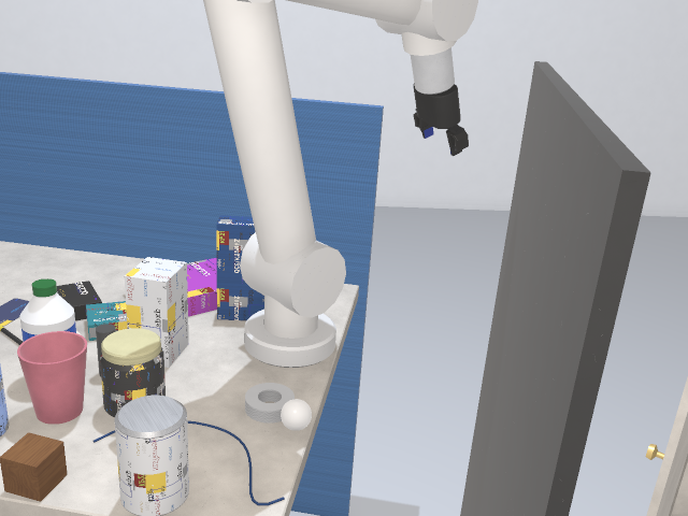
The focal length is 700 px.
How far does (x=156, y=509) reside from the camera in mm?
739

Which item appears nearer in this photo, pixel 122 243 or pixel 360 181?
pixel 360 181

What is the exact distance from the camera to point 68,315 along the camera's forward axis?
93.0cm

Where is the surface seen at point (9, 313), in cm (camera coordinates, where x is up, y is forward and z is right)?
(-9.0, 113.5, -54.6)

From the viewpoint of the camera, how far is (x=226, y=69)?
85.3 cm

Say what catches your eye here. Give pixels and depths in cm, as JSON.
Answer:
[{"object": "block", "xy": [33, 467], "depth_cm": 73.9}, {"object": "can", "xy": [153, 455], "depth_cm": 71.2}]

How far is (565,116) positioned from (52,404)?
2.301ft

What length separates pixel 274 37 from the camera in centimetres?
84.4

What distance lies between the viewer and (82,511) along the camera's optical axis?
0.748m

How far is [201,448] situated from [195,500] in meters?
0.089

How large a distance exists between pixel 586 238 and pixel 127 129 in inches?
39.33

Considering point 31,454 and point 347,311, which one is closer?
point 31,454

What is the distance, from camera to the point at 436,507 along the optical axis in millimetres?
1687

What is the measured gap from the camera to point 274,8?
2.756 ft

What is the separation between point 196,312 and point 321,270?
28.0 cm

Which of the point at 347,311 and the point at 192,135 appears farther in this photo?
the point at 192,135

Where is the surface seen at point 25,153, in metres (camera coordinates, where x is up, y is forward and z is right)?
(0.211, 1.404, -0.642)

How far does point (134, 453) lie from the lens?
711 millimetres
